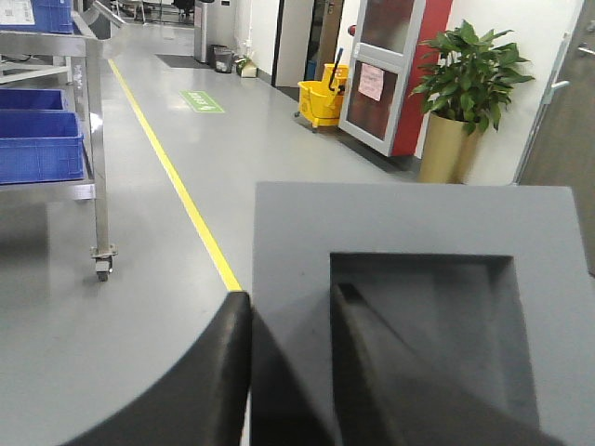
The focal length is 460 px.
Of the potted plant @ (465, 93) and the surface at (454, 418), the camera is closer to the surface at (454, 418).
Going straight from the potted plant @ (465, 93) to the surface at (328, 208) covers 259 centimetres.
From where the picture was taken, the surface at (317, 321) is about 12 centimetres away.
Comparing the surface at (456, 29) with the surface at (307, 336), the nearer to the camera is the surface at (307, 336).
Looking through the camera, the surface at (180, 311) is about 166 centimetres away.
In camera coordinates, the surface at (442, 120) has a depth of 265 centimetres.
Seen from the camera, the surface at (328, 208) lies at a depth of 13 centimetres.
